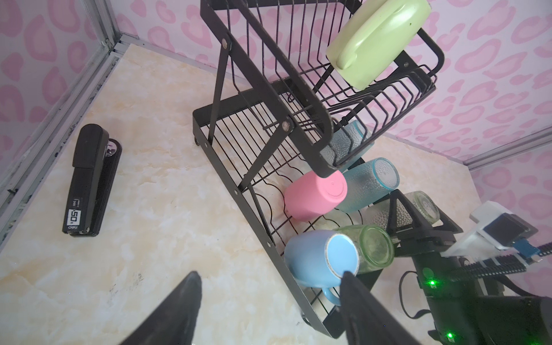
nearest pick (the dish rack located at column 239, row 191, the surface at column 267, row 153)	surface at column 267, row 153
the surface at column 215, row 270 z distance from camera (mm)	322
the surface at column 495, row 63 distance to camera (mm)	437
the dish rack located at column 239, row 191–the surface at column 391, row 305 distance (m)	0.39
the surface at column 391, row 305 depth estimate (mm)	402
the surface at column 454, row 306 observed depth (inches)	10
